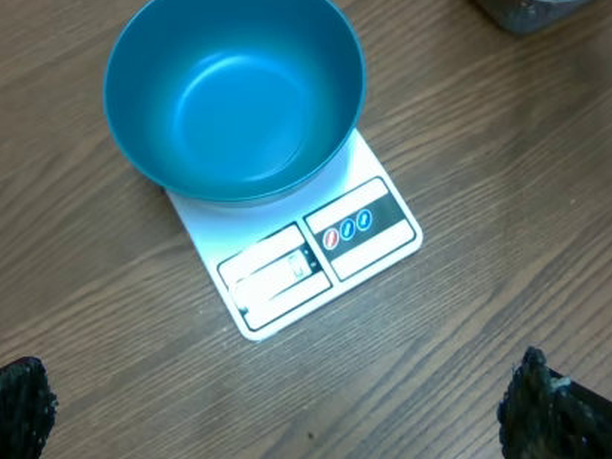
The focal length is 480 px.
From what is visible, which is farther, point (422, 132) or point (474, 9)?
point (474, 9)

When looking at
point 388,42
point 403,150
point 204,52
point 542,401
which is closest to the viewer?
point 542,401

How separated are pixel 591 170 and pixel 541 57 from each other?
10.8 cm

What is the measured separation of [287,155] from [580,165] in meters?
0.234

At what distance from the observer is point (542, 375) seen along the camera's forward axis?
0.090 meters

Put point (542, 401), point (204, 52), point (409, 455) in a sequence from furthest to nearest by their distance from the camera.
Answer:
point (204, 52) → point (409, 455) → point (542, 401)

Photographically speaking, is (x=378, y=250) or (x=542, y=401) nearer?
(x=542, y=401)

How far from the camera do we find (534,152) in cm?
39.3

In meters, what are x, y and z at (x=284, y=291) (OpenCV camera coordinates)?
(-0.016, 0.045, 0.348)

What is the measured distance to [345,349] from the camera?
35.2 cm

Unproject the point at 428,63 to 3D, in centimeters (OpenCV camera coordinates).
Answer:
(10.6, -14.4, 41.7)

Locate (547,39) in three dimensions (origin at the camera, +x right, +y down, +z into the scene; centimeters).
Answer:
(21.1, -16.6, 42.2)

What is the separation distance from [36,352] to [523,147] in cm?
41.1

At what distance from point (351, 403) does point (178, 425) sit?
0.122 metres

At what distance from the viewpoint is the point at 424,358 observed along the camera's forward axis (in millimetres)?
350

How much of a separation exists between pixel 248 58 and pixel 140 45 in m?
0.084

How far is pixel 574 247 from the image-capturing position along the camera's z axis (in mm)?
372

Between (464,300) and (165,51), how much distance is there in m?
0.285

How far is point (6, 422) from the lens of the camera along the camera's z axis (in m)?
0.081

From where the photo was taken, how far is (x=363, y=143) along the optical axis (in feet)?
1.226

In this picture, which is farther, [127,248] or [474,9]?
[474,9]

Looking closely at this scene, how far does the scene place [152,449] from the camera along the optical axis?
0.334 m

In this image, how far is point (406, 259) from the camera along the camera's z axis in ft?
1.214
